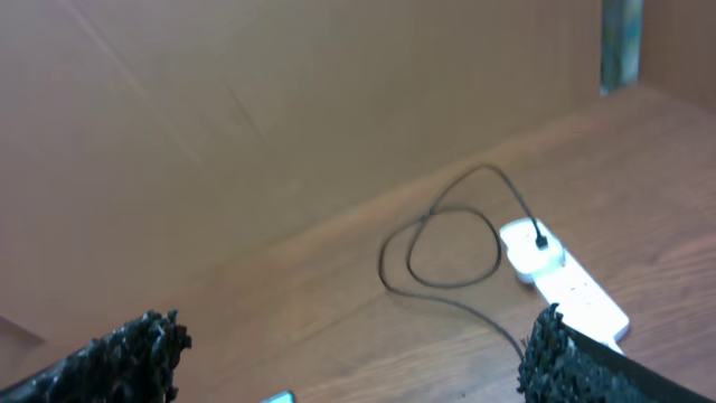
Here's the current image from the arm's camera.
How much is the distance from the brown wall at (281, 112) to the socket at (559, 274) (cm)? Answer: Around 53.5 centimeters.
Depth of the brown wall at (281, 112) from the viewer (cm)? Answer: Around 69.0 centimeters.
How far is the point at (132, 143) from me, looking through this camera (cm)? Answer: Around 68.8 centimeters.
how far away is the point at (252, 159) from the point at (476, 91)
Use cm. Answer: Around 46.8 centimeters.
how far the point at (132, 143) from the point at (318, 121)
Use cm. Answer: Around 35.7 centimeters.
